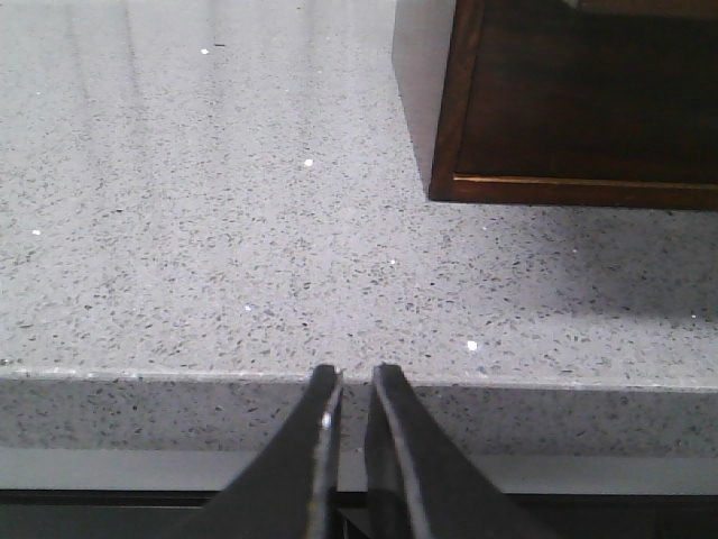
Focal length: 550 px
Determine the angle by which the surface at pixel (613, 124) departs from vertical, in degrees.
2°
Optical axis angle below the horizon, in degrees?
37°
